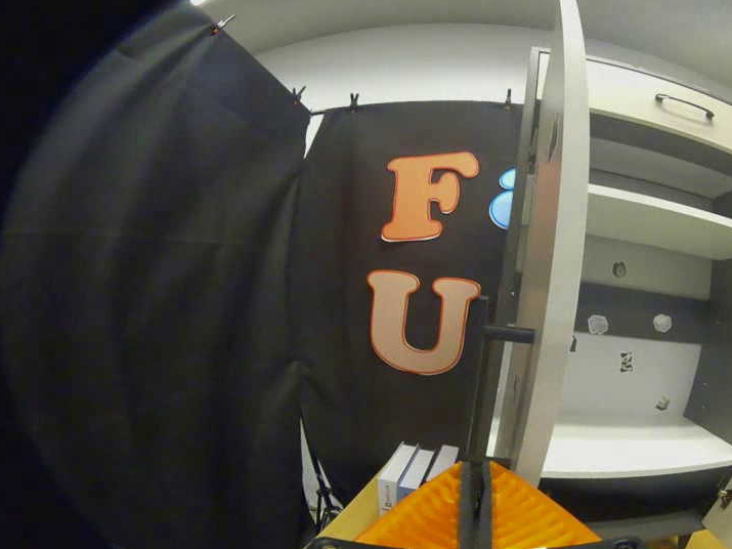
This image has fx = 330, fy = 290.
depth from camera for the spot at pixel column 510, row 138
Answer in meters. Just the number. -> 0.731
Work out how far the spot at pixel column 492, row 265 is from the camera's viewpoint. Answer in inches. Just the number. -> 27.8
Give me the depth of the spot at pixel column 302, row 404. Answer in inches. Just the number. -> 34.8
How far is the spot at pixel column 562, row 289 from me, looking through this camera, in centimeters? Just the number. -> 11.2
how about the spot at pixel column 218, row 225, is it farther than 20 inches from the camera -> yes
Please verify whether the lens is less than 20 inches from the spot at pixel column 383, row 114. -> no
